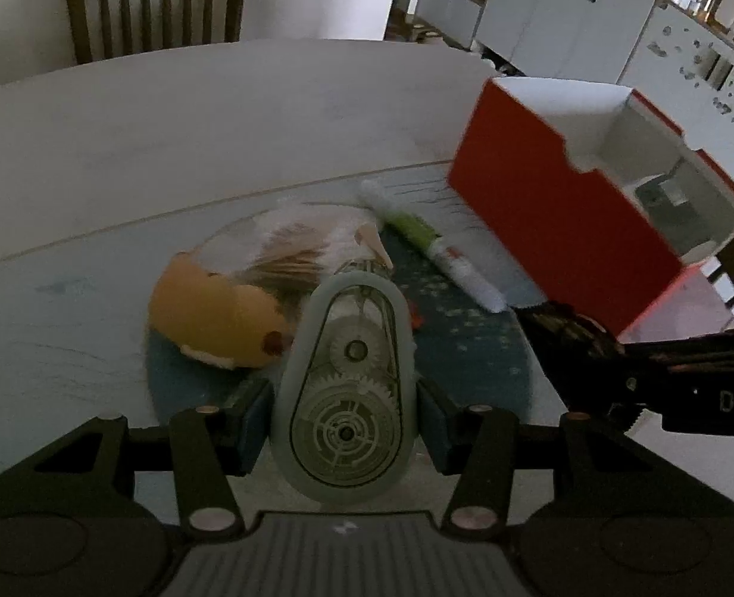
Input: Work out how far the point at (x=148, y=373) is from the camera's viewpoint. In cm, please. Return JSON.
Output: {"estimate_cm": 23.1}
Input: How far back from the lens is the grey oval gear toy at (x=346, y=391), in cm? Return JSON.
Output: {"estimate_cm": 14.0}
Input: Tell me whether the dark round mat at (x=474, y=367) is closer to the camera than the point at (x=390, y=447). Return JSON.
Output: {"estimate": false}
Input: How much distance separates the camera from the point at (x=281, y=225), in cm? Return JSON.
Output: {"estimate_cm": 31.7}
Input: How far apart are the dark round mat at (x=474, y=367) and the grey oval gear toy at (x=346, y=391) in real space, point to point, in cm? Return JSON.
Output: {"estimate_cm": 16.1}
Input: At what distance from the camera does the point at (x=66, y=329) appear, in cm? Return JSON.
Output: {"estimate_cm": 23.1}
